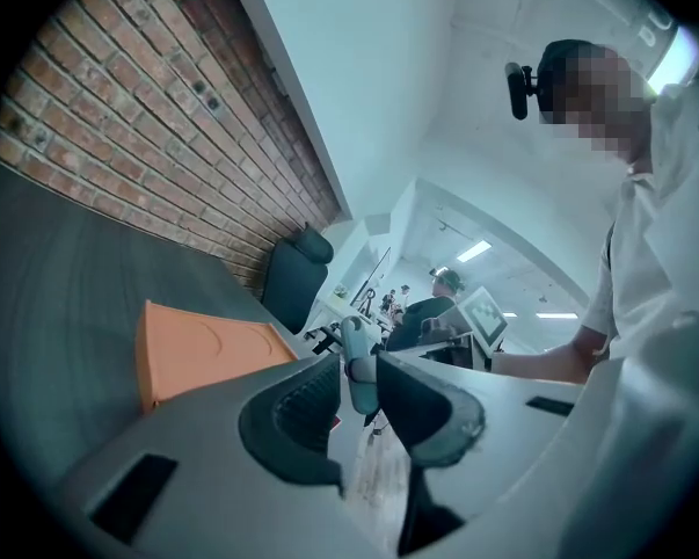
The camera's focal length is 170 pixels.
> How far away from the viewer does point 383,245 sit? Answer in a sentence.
The distance between the lens and point 383,245 is 2.521 meters.
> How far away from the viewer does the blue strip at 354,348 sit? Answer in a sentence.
The distance between the lens and the blue strip at 354,348 is 0.179 meters.
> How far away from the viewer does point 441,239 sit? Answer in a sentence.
The distance between the lens and point 441,239 is 3.762 meters.
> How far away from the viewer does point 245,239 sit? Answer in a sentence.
The distance between the lens and point 245,239 is 0.742 meters.
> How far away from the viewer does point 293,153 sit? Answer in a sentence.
The distance between the lens and point 293,153 is 0.667 meters.
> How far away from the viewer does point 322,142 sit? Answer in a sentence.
The distance between the lens and point 322,142 is 0.608 meters.
